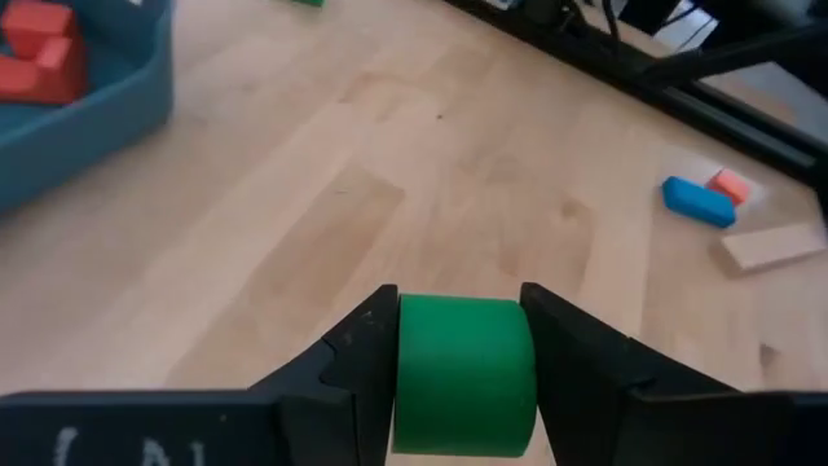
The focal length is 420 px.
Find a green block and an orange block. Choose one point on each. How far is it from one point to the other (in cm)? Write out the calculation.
Green block: pixel (462, 373), depth ≈ 8.1 cm
Orange block: pixel (732, 185), depth ≈ 38.8 cm
Gap across the image ≈ 29.6 cm
Depth gap = 38.8 - 8.1 = 30.7 cm
Distance = sqrt(gap across the image^2 + depth gap^2) = sqrt(29.6^2 + 30.7^2) = 42.6 cm
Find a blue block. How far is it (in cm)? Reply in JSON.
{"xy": [700, 202], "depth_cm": 36.0}
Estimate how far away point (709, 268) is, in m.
0.336
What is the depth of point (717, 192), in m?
0.391
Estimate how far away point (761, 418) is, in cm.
3.8
